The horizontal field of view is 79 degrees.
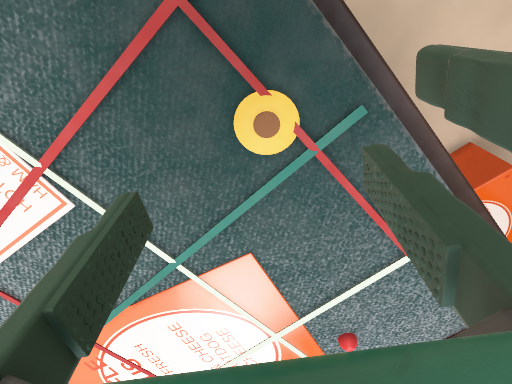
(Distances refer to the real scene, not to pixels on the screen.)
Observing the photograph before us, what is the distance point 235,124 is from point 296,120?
0.194 ft

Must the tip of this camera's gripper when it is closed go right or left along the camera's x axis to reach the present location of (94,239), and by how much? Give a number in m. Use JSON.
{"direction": "left", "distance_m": 0.057}

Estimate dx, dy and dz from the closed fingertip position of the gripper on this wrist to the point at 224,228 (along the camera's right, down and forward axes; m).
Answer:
(-0.034, 0.043, 0.211)

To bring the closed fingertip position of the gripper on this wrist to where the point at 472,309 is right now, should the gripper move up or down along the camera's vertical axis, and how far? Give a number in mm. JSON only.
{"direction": "down", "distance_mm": 29}

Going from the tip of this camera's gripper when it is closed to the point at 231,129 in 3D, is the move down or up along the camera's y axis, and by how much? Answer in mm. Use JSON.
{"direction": "up", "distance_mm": 61}

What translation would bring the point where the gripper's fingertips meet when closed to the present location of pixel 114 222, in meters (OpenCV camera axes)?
(-0.054, 0.013, -0.023)

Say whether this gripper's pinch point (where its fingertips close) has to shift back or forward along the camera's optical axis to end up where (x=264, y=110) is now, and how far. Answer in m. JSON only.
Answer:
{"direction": "forward", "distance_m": 0.145}

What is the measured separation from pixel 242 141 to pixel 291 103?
0.060 metres

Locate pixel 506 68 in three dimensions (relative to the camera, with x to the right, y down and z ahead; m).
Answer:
(0.068, -0.034, 0.084)

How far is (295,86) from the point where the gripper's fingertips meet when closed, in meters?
0.175

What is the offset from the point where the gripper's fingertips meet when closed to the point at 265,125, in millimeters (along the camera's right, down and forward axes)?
(12, -63, 150)

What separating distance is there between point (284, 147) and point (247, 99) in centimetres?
6.0

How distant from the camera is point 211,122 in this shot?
303 mm

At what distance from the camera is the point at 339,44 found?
27.1 cm

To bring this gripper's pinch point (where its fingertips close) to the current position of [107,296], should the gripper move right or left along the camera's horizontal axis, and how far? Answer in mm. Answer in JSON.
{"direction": "left", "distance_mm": 50}

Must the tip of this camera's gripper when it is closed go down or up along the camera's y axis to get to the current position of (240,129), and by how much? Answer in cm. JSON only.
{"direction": "up", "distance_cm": 6.0}

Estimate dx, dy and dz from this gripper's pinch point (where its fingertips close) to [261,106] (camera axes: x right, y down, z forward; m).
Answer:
(0.008, -0.079, 0.143)

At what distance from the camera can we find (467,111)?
0.345 feet

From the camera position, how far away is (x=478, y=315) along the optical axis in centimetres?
7.3

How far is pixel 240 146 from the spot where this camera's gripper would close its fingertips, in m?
0.175
